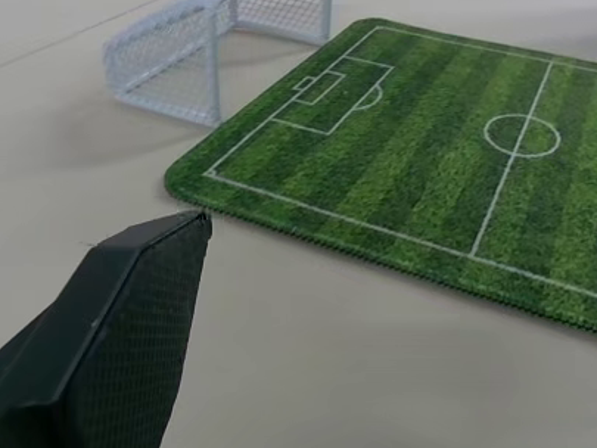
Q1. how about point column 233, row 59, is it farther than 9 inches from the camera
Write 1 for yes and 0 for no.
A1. 1

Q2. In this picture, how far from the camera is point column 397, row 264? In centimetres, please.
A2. Close to 18.2 centimetres.

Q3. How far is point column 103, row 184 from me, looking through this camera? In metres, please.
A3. The depth is 0.227 metres.

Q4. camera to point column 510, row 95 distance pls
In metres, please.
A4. Point column 510, row 95 sits about 0.267 metres away.

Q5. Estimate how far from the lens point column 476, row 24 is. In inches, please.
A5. Depth: 13.5 inches.

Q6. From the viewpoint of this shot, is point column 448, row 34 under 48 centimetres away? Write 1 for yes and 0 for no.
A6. 1

